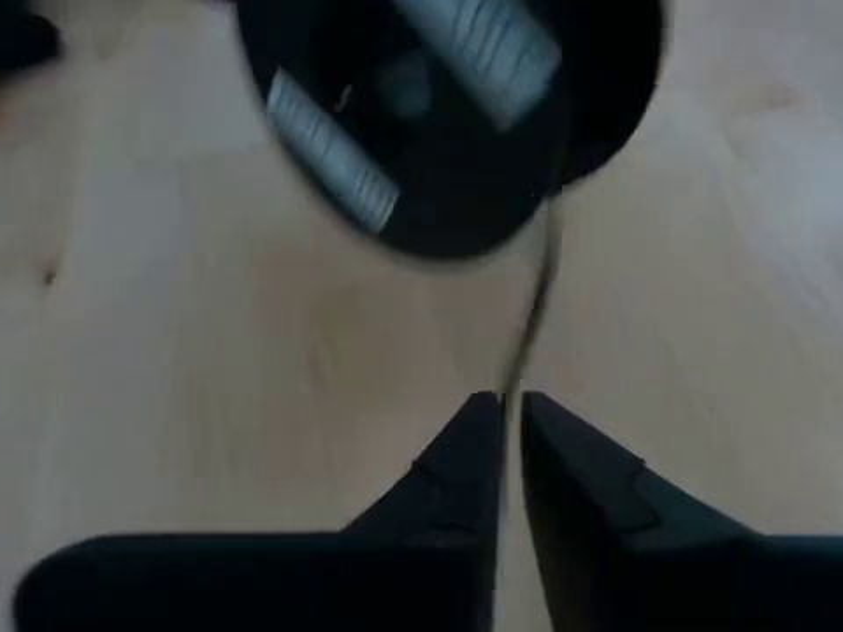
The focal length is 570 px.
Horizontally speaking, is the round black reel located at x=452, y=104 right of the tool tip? No.
